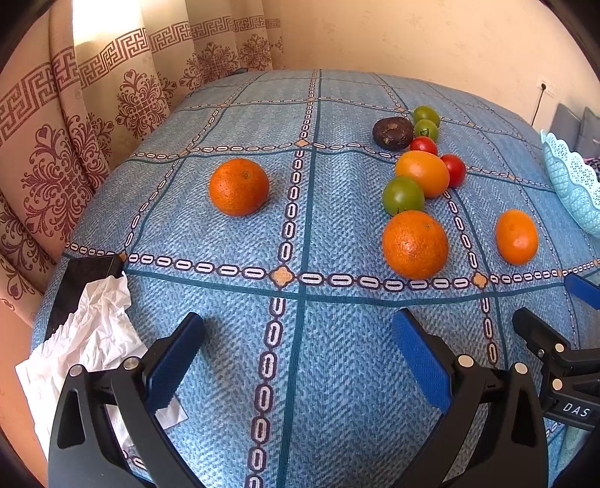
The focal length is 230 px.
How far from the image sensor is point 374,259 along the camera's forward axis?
13.0cm

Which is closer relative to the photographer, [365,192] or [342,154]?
[365,192]

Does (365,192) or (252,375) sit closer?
(252,375)

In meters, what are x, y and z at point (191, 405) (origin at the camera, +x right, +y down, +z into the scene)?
(-0.052, 0.078, 0.085)

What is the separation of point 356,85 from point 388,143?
0.731 feet

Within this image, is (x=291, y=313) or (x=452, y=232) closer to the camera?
(x=291, y=313)

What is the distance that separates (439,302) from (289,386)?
0.094m

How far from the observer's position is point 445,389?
0.054 m

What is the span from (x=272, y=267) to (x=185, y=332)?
6.1 centimetres

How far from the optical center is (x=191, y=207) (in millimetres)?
160

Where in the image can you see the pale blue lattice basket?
(574,184)

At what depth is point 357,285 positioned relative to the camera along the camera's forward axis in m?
0.121

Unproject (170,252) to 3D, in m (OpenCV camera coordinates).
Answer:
(-0.086, 0.003, 0.139)

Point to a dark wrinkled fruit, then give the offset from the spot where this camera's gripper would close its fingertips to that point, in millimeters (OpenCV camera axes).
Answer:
(392, 133), offset (88, -141, 52)

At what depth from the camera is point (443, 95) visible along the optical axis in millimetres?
330

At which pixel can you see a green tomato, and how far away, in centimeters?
[402,195], 13.3 centimeters

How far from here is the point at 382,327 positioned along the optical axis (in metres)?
0.109

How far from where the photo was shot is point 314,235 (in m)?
0.141

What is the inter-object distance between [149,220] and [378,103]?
322mm

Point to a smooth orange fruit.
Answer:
(516, 236)

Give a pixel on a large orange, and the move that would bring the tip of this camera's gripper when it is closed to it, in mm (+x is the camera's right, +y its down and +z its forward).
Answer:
[415, 244], offset (59, -37, -26)

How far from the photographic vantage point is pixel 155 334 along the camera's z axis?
105 millimetres

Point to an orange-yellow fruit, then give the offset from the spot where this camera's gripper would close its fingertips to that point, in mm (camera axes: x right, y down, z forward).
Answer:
[423,172], offset (90, -88, 11)
